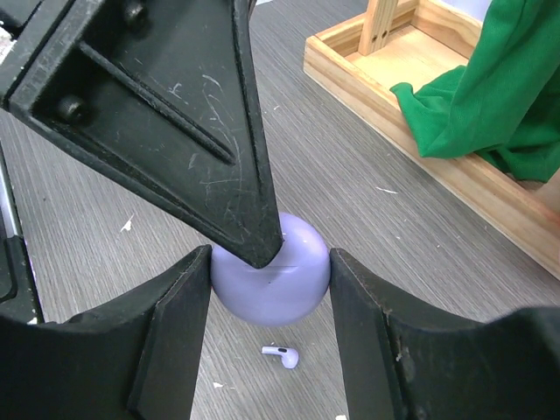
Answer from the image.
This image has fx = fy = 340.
Along the viewing direction, how far away is the point at (162,108)?
A) 0.096 m B) 0.202 m
Answer: A) 0.096 m
Give me the depth of the point at (465,138).
A) 0.317 m B) 0.451 m C) 0.223 m
Answer: A) 0.317 m
How far away does the point at (474,177) sit from the point where this was shot?
A) 0.361 m B) 0.229 m
Answer: A) 0.361 m
